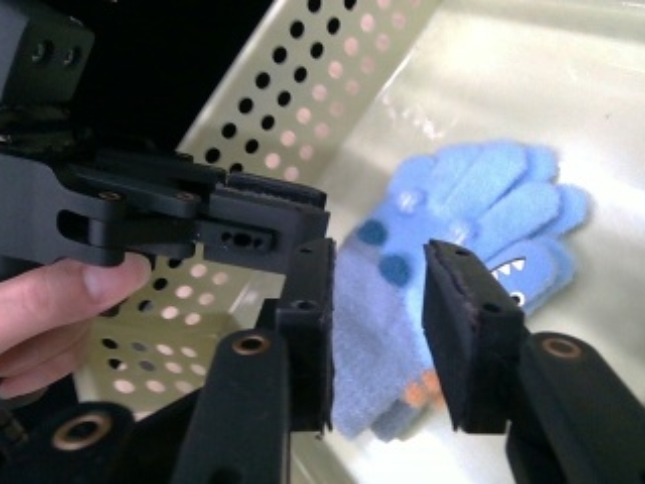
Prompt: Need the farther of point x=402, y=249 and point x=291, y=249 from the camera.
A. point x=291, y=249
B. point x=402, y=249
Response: B

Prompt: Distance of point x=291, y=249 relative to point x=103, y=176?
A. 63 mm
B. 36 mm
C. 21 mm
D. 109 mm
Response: A

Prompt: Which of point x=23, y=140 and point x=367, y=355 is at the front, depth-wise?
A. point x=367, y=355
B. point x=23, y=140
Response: B

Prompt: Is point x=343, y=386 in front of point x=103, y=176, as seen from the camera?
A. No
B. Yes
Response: A

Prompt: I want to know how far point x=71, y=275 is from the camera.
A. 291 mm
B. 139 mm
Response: B

